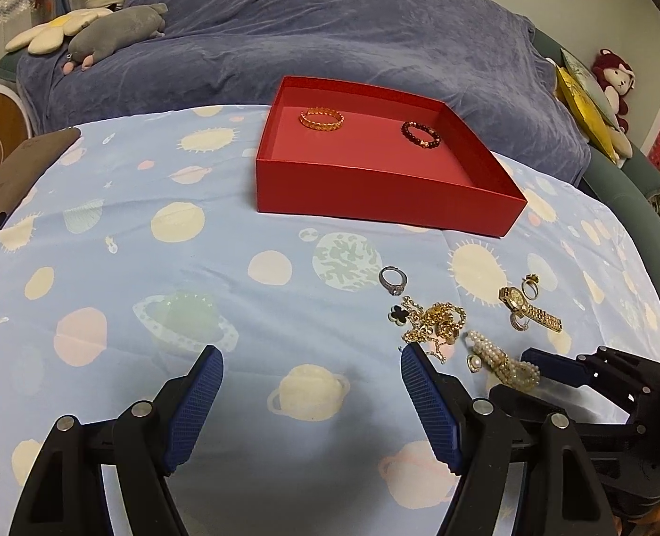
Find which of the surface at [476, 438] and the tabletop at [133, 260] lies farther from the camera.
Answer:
the tabletop at [133, 260]
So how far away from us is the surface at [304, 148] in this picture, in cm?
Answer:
29.8 cm
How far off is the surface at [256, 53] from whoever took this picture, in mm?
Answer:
624 mm
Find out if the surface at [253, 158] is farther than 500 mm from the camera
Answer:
no
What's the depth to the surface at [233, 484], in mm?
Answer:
109 mm
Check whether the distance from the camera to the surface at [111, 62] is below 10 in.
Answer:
no
